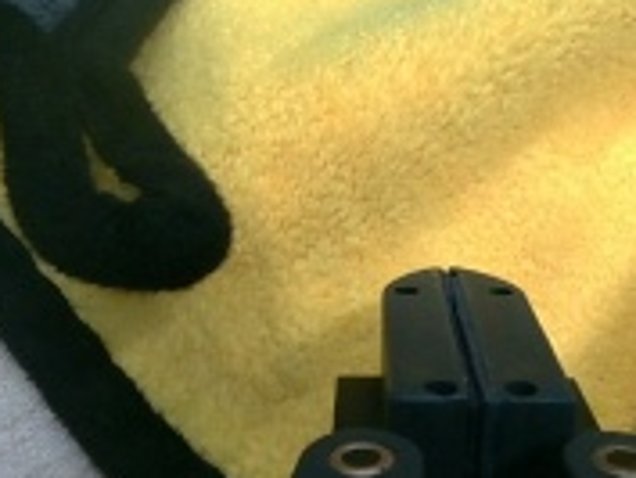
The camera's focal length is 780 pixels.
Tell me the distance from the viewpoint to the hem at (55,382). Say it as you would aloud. ten centimetres
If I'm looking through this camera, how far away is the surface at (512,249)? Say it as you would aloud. eleven centimetres
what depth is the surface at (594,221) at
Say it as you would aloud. twelve centimetres
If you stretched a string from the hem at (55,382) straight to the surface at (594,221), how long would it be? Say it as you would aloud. eight centimetres
